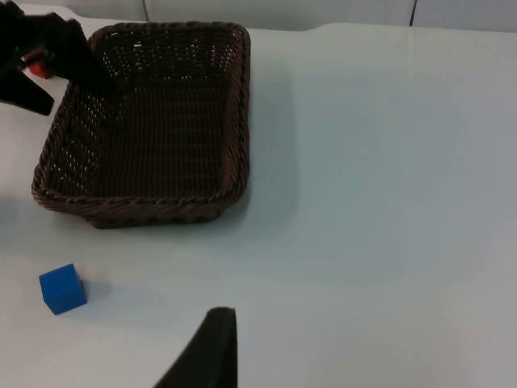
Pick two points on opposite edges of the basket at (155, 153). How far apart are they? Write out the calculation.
Physical size ≈ 18.9 cm
Endpoints: (52, 124), (247, 124)
Size in the image = 247 − 52 = 195 px
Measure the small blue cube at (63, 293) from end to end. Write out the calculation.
Physical size ≈ 3.6 cm
Endpoints: (54, 270), (69, 309)
Size in the image = √((69 − 54)² + (309 − 270)²) = 42 px
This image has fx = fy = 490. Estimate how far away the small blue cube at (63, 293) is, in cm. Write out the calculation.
Distance from the camera = focal length × physical size / size in the image = 490 × 3.6 / 42 = 42.0 cm
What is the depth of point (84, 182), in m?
0.49
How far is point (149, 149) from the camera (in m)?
0.55
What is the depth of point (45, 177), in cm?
43.8
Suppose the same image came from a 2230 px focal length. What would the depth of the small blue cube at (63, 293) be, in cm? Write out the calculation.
Distance from the camera = focal length × physical size / size in the image = 2230 × 3.6 / 42 = 191.1 cm
